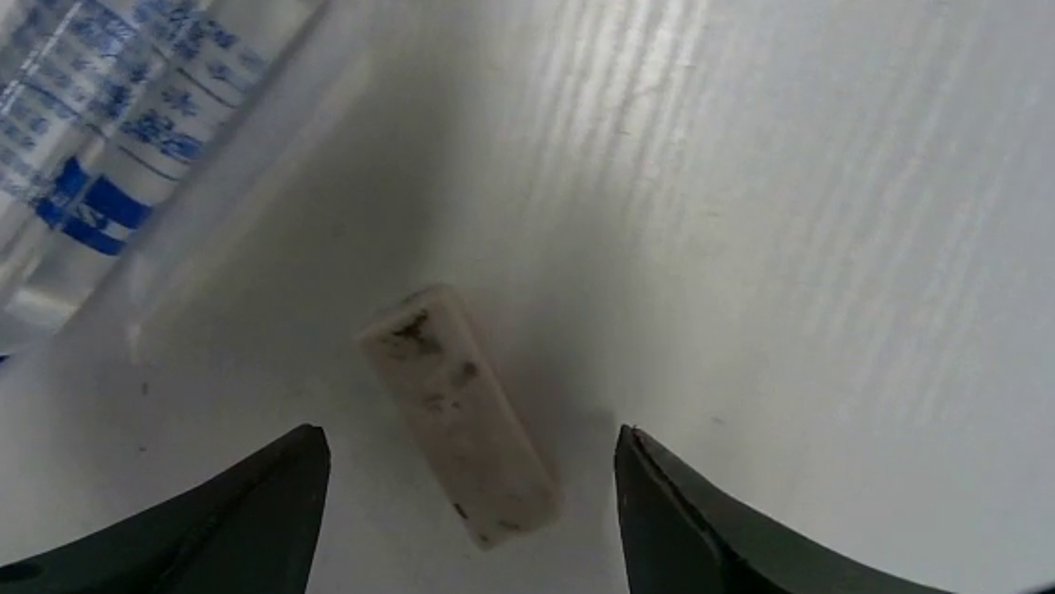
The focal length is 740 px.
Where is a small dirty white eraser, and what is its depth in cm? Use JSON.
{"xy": [459, 442], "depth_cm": 14.6}
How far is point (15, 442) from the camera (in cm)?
15.4
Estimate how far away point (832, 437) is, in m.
0.160
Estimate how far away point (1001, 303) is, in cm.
15.1
